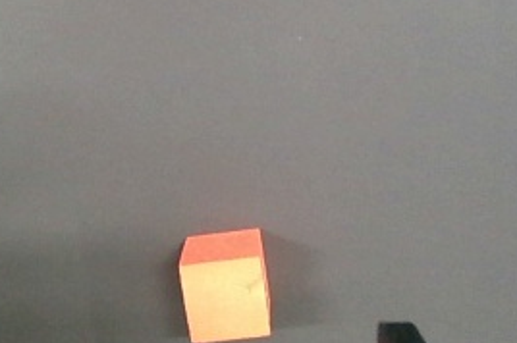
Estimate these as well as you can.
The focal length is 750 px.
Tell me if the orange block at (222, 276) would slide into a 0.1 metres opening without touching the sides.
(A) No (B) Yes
(B)
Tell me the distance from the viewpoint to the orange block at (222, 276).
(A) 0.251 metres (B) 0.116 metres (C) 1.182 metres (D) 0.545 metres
(D)
